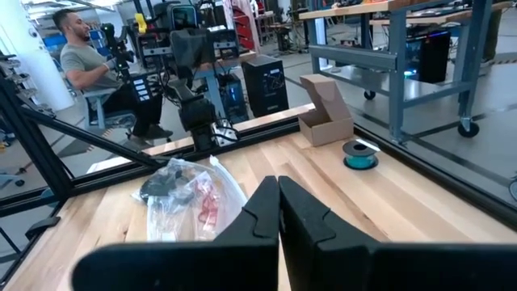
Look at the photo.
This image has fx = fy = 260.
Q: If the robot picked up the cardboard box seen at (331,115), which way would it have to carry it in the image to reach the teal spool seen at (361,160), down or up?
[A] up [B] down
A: B
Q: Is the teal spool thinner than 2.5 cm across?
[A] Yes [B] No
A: B
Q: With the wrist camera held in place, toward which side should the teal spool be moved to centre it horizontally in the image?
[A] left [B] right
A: A
